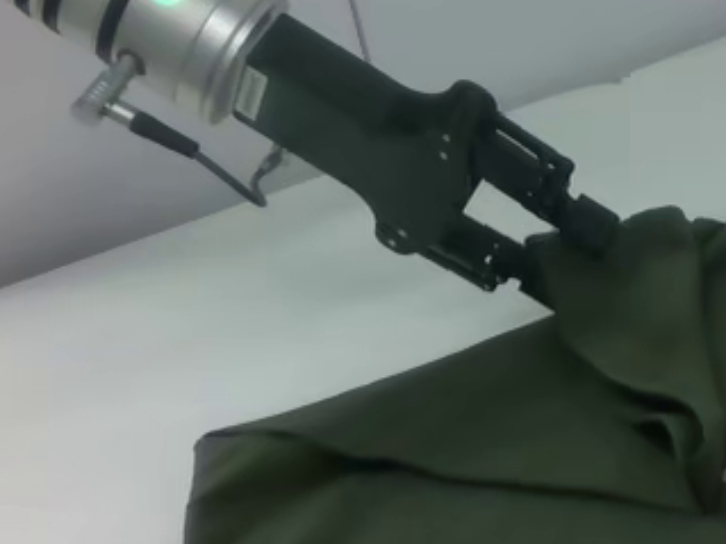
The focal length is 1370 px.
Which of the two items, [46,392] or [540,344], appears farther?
[46,392]

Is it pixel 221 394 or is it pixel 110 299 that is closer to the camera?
pixel 221 394

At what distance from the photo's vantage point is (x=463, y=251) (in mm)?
539

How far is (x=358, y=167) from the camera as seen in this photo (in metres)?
0.519

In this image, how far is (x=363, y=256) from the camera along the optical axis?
2.343 feet

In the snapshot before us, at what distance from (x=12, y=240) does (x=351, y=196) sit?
20.7 cm

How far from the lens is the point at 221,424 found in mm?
565

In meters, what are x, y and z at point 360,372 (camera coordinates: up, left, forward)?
(-0.042, 0.001, 0.577)

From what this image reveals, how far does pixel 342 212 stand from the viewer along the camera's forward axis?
797 mm

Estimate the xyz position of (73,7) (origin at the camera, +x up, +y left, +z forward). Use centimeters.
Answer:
(9.5, 10.3, 51.2)

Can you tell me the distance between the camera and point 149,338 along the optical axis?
0.681 meters

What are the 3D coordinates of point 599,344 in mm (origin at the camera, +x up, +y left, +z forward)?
(-28, -89, 515)

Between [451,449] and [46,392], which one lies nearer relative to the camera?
[451,449]

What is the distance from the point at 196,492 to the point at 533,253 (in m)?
0.167

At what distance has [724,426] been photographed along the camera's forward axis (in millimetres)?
447

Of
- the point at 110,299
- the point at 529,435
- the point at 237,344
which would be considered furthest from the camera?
the point at 110,299

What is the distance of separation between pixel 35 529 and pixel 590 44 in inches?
22.59

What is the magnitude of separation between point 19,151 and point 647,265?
1.440ft

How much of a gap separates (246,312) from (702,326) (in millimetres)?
247

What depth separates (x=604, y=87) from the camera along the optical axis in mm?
914

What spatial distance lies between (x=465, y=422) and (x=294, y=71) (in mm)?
143

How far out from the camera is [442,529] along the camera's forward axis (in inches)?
17.06

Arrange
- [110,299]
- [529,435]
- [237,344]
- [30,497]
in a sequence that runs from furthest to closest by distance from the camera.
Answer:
[110,299] → [237,344] → [30,497] → [529,435]
